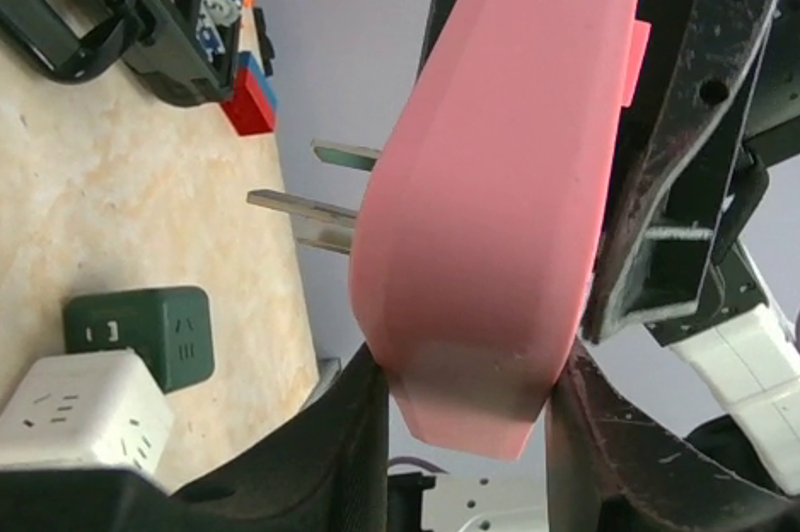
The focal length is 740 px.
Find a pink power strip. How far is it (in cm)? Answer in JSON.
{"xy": [480, 217], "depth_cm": 9.4}
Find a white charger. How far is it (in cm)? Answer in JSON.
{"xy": [87, 415], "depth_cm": 32.4}
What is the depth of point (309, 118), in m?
0.800
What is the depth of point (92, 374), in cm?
34.3
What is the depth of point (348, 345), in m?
0.866
